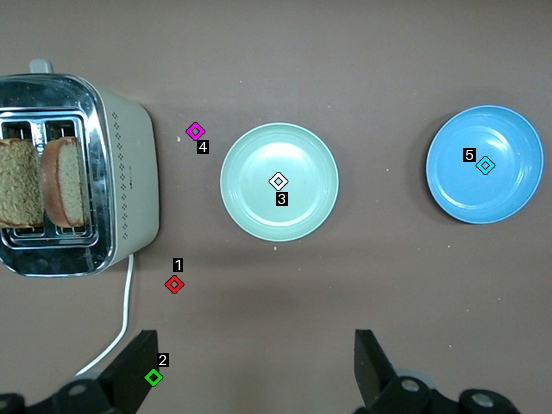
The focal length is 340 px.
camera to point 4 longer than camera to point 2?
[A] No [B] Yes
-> [B] Yes
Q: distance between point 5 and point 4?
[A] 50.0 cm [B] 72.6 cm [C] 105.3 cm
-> [A] 50.0 cm
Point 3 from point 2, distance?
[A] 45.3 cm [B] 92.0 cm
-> [A] 45.3 cm
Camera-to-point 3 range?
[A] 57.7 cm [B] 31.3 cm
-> [A] 57.7 cm
